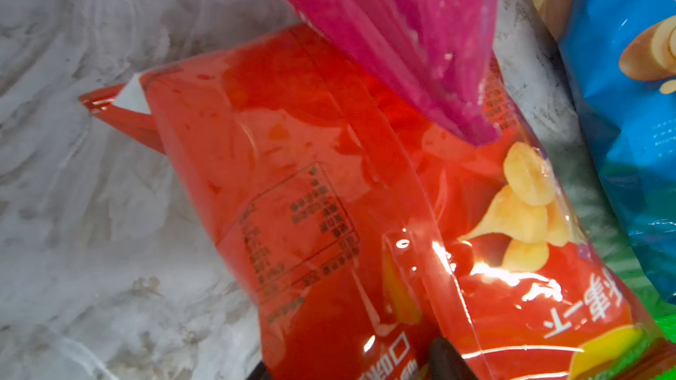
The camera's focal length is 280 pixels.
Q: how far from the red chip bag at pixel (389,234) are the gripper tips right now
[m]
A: It's 0.044 metres.
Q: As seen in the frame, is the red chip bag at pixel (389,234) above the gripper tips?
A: Yes.
